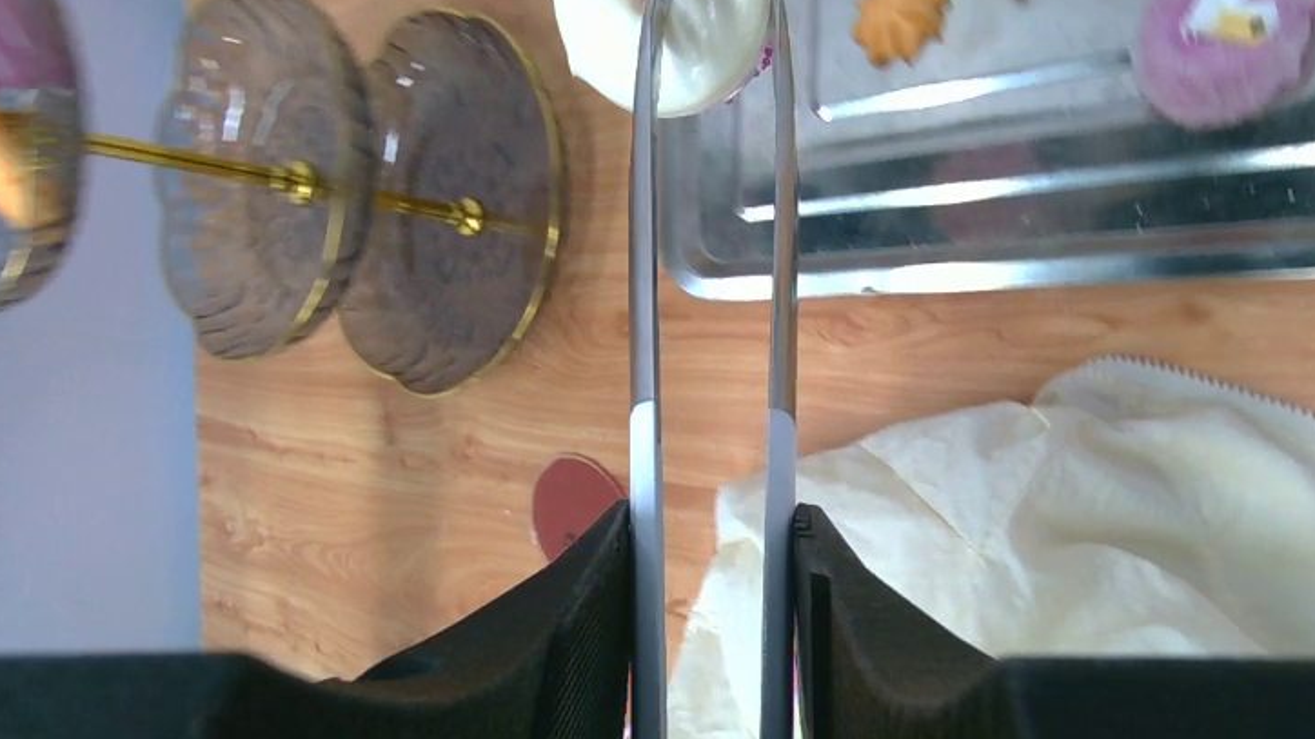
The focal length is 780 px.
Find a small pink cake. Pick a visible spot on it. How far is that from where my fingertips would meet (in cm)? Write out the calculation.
Where the fingertips would meet: at (720, 521), depth ≈ 14.9 cm
Small pink cake: at (1210, 78), depth ≈ 26.2 cm
Forward = object depth − fingertip depth = 26.2 − 14.9 = 11.3 cm
Right of the fingertips ≈ 16.1 cm
Down from the fingertips ≈ -13.4 cm
Straight-line distance = √(forward² + right² + down²) = √(11.3² + 16.1² + (-13.4)²) = 23.8 cm
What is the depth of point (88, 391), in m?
0.703
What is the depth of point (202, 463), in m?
0.751
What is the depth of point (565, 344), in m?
0.473
